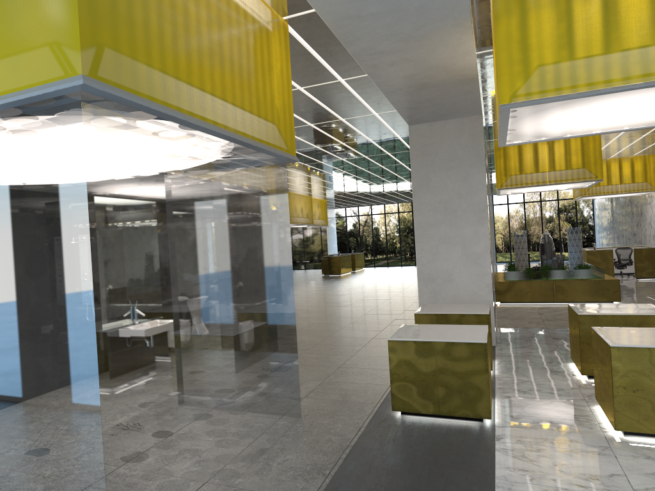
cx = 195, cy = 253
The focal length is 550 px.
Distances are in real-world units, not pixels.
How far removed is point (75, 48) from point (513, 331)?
1431 centimetres

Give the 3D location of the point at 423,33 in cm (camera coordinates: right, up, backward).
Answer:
(310, 298, -738)

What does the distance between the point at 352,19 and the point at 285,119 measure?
162 cm

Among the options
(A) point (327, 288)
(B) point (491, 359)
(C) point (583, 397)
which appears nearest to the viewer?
(C) point (583, 397)

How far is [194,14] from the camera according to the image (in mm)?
5580

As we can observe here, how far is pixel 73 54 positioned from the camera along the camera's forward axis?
401 cm

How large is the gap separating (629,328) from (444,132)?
259 inches

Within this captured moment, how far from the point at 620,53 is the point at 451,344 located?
13.1ft

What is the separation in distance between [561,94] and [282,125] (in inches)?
131

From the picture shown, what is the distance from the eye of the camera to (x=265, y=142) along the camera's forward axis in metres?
7.14

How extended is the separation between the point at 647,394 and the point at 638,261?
82.0ft

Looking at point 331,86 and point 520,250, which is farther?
point 520,250

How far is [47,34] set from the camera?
4.12 metres

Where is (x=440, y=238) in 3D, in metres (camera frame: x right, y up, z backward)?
(5.91, 0.36, -13.13)

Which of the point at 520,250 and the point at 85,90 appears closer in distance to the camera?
the point at 85,90

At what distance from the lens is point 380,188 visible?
35.5 m

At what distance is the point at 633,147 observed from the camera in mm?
23147

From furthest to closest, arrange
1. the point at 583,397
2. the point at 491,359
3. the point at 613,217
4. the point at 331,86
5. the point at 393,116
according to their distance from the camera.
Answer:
1. the point at 613,217
2. the point at 393,116
3. the point at 331,86
4. the point at 491,359
5. the point at 583,397

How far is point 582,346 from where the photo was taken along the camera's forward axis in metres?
9.32

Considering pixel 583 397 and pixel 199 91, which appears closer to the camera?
pixel 199 91

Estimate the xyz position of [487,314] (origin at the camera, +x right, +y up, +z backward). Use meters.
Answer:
(5.34, -1.12, -9.99)

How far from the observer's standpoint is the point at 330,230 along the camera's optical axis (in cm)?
5151

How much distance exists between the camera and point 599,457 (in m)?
6.20
